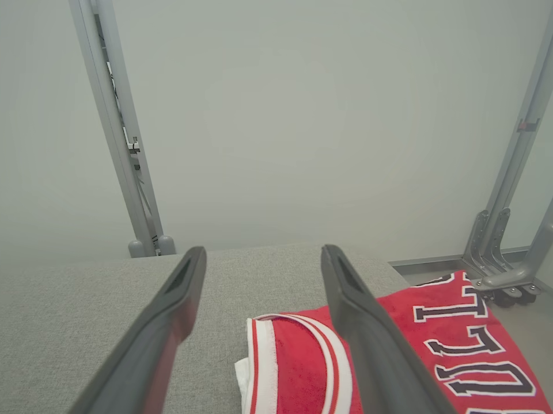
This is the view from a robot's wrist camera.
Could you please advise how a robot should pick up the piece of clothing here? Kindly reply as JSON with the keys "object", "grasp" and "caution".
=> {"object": "red jersey with white trim", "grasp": "pinch a raised fold or edge of the fabric between the fingers and lift slowly", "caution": "avoid pulling hard or snagging the fabric"}
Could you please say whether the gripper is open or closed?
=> The gripper is open.
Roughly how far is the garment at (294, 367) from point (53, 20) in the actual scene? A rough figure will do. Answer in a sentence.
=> The straight-line distance between the garment at (294, 367) and point (53, 20) is 67 centimetres.
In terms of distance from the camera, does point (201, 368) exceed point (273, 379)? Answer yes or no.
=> Yes
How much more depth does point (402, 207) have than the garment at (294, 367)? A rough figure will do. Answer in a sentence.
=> The depth offset of point (402, 207) relative to the garment at (294, 367) is 60 centimetres.
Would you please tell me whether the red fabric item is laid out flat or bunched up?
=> Loosely bunched up
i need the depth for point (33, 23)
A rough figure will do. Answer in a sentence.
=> The estimated depth of point (33, 23) from the camera is 47 centimetres.
